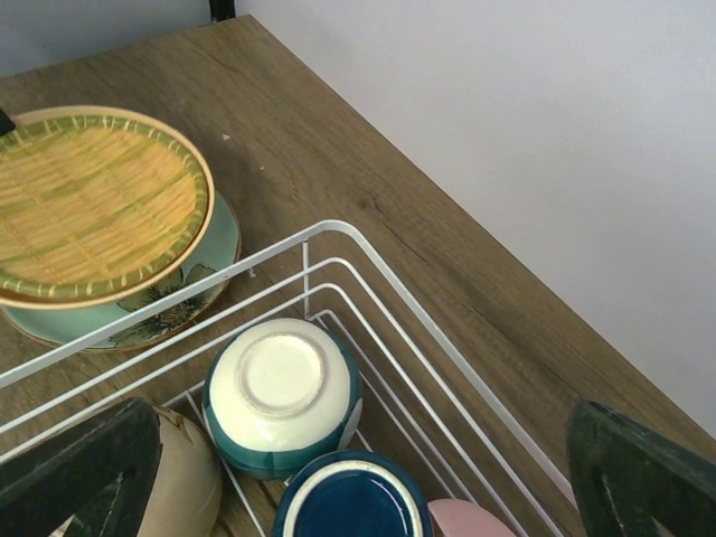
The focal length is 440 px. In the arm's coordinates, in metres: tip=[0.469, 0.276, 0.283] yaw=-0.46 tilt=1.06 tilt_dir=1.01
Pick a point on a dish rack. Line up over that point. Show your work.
Dish rack: at (394, 392)
Spot straight below the gripper: (309, 508)
Gap right in the picture ≈ 0.073 m
Gap up in the picture ≈ 0.101 m
Picture right, in the arm's axes = (cos(yaw), sin(yaw)) = (cos(-0.46), sin(-0.46)) = (0.896, -0.444)
Picture up, in the arm's axes = (-sin(yaw), cos(yaw)) = (0.444, 0.896)
Move = gap right × picture right + gap up × picture up = 0.073 × (0.896, -0.444) + 0.101 × (0.444, 0.896) = (0.110, 0.058) m
New position = tip + move = (0.469, 0.276) + (0.110, 0.058) = (0.579, 0.334) m
Length of the move = √(0.110² + 0.058²) = 0.124 m
Lined up to begin with (within 0.02 m)? 0.124 ≥ 0.02, so no
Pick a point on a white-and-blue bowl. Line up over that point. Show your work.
White-and-blue bowl: at (284, 386)
Spot straight below the gripper: (309, 508)
Gap right in the picture ≈ -0.019 m
Gap up in the picture ≈ 0.072 m
Picture right, in the arm's axes = (cos(yaw), sin(yaw)) = (cos(-0.46), sin(-0.46)) = (0.896, -0.444)
Picture up, in the arm's axes = (-sin(yaw), cos(yaw)) = (0.444, 0.896)
Move = gap right × picture right + gap up × picture up = -0.019 × (0.896, -0.444) + 0.072 × (0.444, 0.896) = (0.015, 0.073) m
New position = tip + move = (0.469, 0.276) + (0.015, 0.073) = (0.484, 0.349) m
Length of the move = √(0.015² + 0.073²) = 0.075 m
Lined up to begin with (within 0.02 m)? 0.075 ≥ 0.02, so no
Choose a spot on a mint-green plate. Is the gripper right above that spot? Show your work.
Mint-green plate: at (50, 327)
Spot straight below the gripper: (309, 508)
Gap right in the picture ≈ -0.207 m
Gap up in the picture ≈ 0.131 m
Picture right, in the arm's axes = (cos(yaw), sin(yaw)) = (cos(-0.46), sin(-0.46)) = (0.896, -0.444)
Picture up, in the arm's axes = (-sin(yaw), cos(yaw)) = (0.444, 0.896)
Move = gap right × picture right + gap up × picture up = -0.207 × (0.896, -0.444) + 0.131 × (0.444, 0.896) = (-0.127, 0.209) m
New position = tip + move = (0.469, 0.276) + (-0.127, 0.209) = (0.342, 0.485) m
Length of the move = √((-0.127)² + 0.209²) = 0.245 m
Lined up (within 0.02 m)? 0.245 ≥ 0.02, so no
